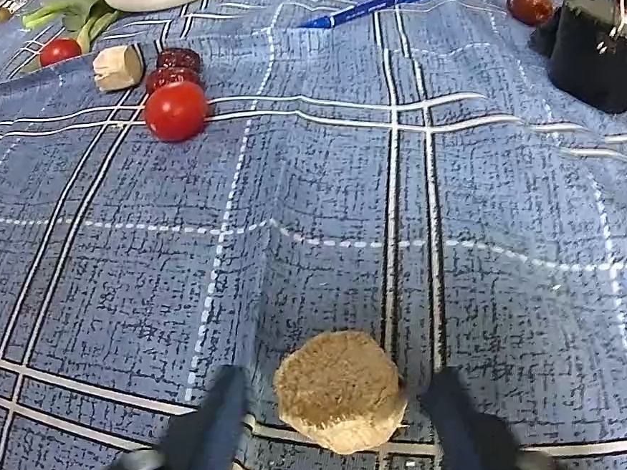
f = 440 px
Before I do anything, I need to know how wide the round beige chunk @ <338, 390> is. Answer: 3.3 centimetres
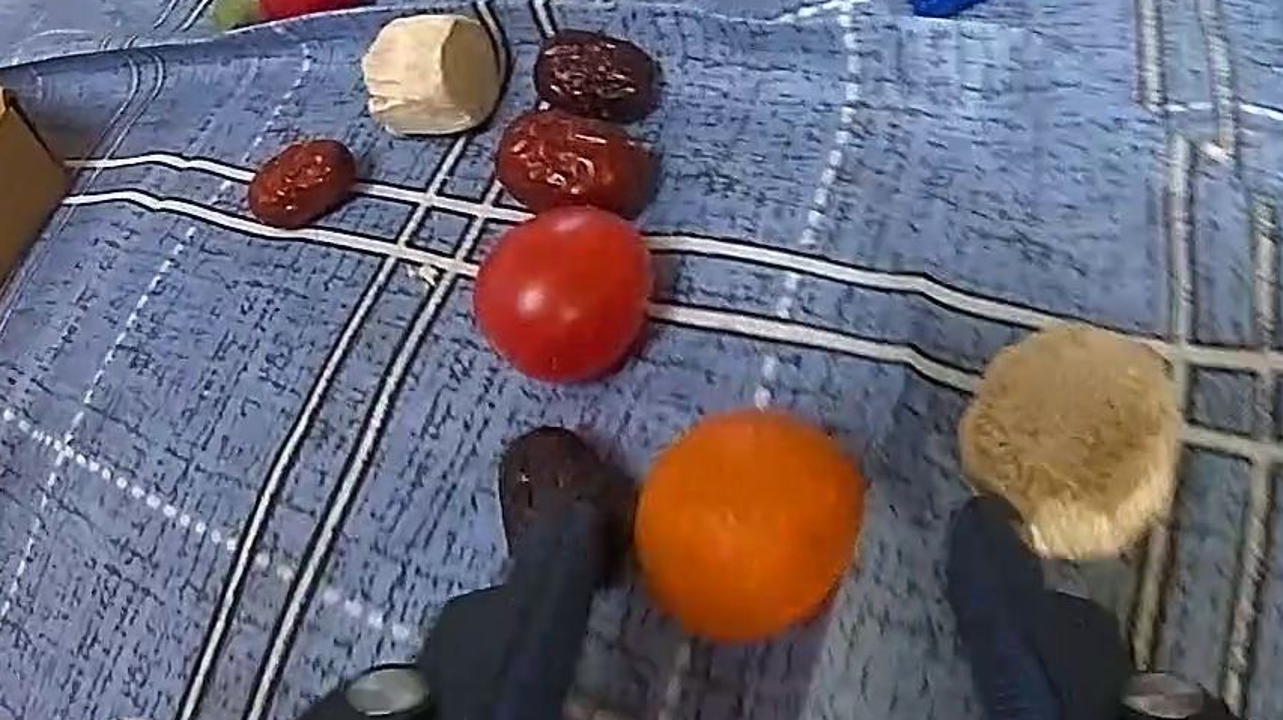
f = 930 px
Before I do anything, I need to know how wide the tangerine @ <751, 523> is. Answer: 3.0 centimetres
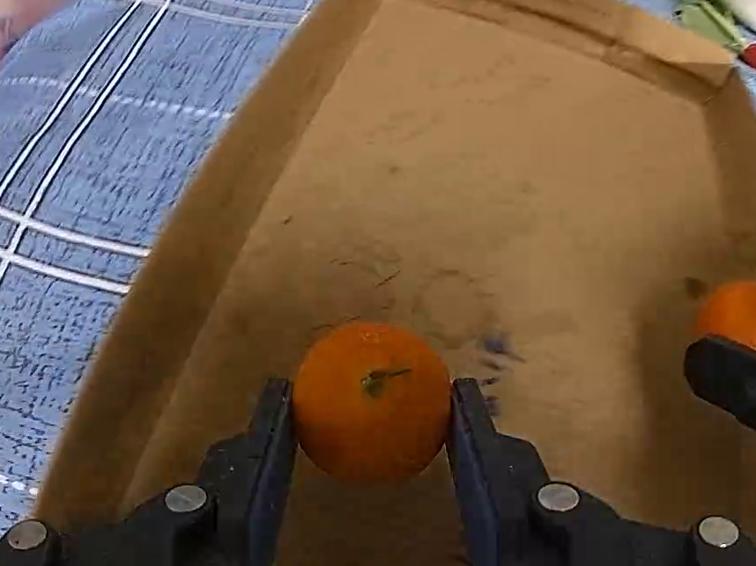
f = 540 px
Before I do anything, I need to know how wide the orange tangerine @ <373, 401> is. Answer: 3.2 centimetres
